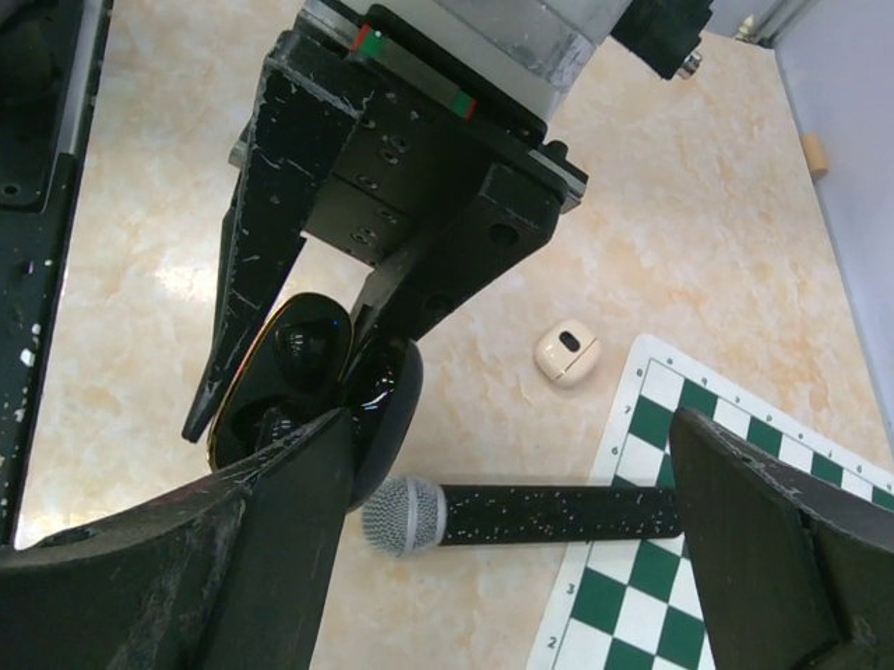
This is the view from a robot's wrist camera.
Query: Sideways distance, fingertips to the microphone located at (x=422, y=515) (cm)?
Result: Left by 6.0 centimeters
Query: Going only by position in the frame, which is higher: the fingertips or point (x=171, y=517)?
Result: The fingertips
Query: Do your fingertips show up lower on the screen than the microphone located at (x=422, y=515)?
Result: No
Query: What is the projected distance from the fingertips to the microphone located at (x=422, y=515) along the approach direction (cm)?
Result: 7.5 centimeters
